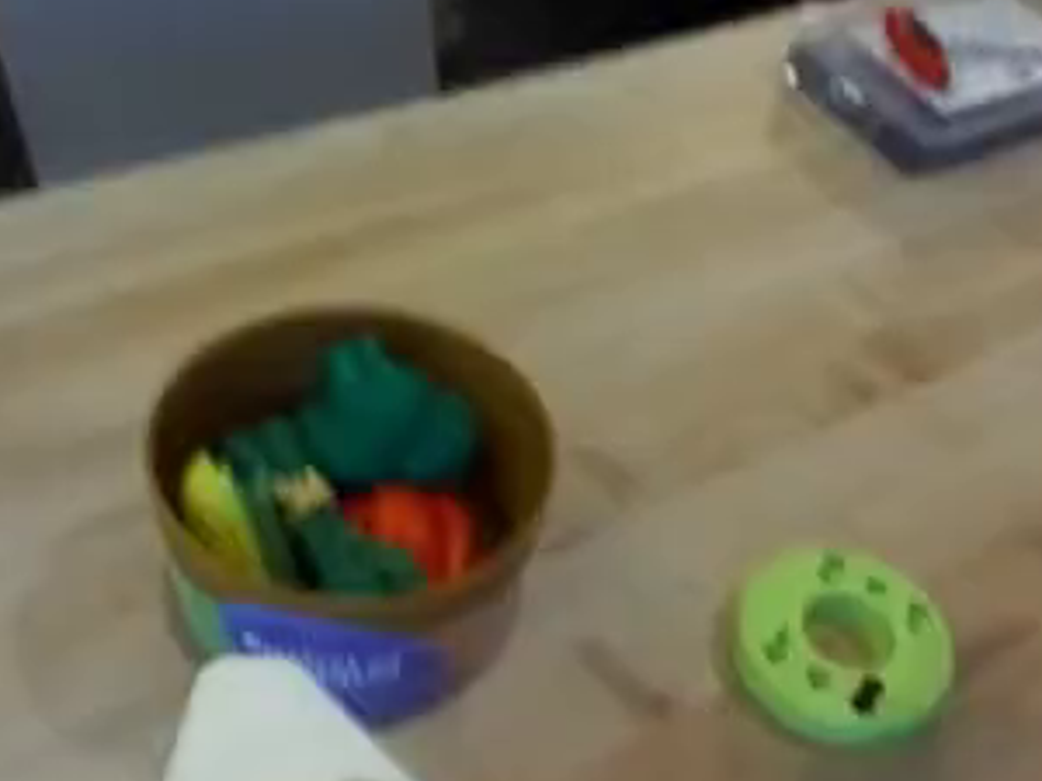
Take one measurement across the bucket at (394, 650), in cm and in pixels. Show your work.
Real size ≈ 12.9 cm
Edge pixels: (146, 445), (525, 561)
Size in pixels = √((525 − 146)² + (561 − 445)²) = 396 px
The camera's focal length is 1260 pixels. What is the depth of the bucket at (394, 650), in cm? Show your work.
Distance = focal length × real size ÷ size in pixels = 1260 × 12.9 ÷ 396 = 41.0 cm
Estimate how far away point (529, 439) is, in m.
0.447
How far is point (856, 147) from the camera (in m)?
0.762
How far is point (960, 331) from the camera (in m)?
0.663
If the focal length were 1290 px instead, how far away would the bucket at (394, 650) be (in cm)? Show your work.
Distance = focal length × real size ÷ size in pixels = 1290 × 12.9 ÷ 396 = 42.0 cm
